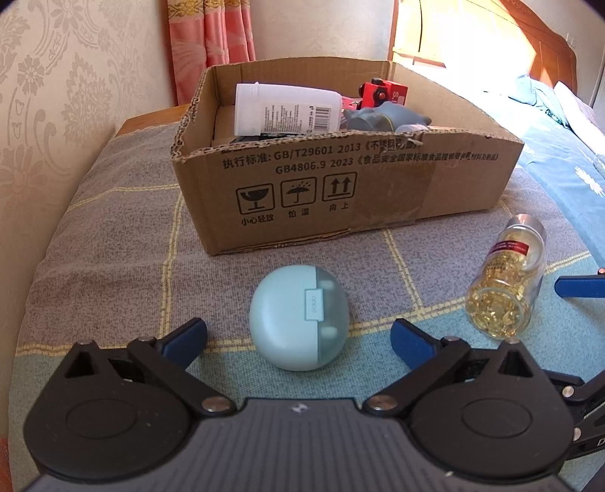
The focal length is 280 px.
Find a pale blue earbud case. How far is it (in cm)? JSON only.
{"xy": [291, 318], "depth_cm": 13.2}
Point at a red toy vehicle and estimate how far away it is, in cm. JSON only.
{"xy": [382, 92], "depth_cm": 24.3}
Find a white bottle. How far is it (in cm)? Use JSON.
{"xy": [287, 110], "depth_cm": 19.2}
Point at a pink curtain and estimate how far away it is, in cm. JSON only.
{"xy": [212, 34], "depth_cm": 57.3}
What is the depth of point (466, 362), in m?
0.079
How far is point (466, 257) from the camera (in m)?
0.185
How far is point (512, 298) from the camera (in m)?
0.121
